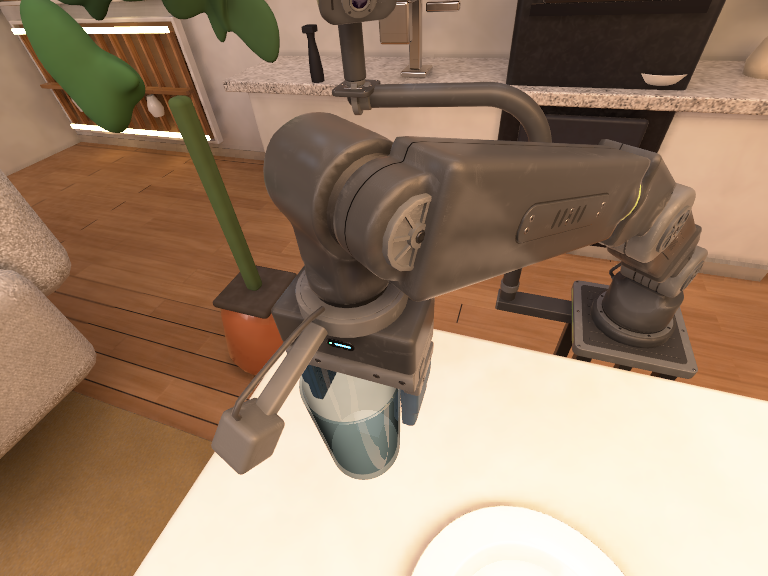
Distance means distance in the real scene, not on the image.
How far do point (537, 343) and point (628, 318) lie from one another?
1.205 m

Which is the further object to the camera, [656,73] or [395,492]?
[656,73]

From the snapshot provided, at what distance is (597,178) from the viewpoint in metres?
0.216

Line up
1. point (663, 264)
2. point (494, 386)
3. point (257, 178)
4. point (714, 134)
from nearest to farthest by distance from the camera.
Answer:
1. point (663, 264)
2. point (494, 386)
3. point (714, 134)
4. point (257, 178)

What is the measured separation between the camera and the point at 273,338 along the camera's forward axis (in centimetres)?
163.6

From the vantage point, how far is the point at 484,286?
6.888ft

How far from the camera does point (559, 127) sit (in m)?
1.774

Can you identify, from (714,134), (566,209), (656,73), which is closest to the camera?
(566,209)

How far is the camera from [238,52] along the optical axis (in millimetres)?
2897

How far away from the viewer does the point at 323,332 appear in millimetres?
211

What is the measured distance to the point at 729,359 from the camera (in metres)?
1.667

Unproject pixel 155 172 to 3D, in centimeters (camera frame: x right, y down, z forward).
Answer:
(-210.1, -106.2, 345.8)

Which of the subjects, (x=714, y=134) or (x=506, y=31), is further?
(x=506, y=31)

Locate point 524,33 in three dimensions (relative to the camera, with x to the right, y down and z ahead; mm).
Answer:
(606, -1097, 1621)

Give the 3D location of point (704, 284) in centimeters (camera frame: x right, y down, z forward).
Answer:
(170.9, -1.9, 200.6)

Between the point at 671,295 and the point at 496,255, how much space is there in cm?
56.2

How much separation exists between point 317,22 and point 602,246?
2182 mm

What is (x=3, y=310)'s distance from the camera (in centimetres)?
113.3

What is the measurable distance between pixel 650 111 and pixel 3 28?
203.48 inches

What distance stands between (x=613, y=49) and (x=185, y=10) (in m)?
1.602

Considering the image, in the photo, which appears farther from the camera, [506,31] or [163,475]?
[506,31]

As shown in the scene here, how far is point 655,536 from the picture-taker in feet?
1.459

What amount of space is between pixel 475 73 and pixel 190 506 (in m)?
2.141
